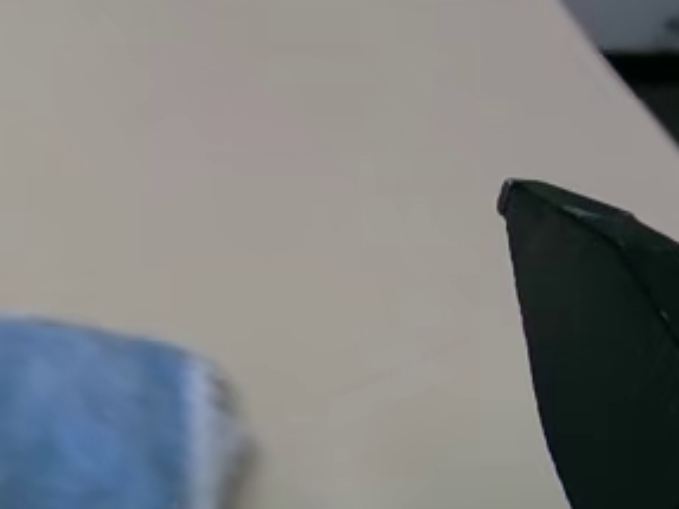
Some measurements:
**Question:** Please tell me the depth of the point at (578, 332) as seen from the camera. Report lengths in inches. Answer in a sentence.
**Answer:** Seen from the camera, the point at (578, 332) lies at a depth of 4.3in.

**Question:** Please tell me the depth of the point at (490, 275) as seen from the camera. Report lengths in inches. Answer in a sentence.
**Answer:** Seen from the camera, the point at (490, 275) lies at a depth of 11.7in.

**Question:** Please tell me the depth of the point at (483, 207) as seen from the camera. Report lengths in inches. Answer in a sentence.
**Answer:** Seen from the camera, the point at (483, 207) lies at a depth of 12.5in.

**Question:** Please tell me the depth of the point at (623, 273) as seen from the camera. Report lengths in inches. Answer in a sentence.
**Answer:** Seen from the camera, the point at (623, 273) lies at a depth of 4.0in.

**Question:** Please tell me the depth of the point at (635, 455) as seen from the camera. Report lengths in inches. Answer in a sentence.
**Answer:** Seen from the camera, the point at (635, 455) lies at a depth of 3.8in.

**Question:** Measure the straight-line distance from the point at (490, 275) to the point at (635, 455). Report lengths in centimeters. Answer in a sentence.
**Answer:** The straight-line distance between the point at (490, 275) and the point at (635, 455) is 20.0cm.

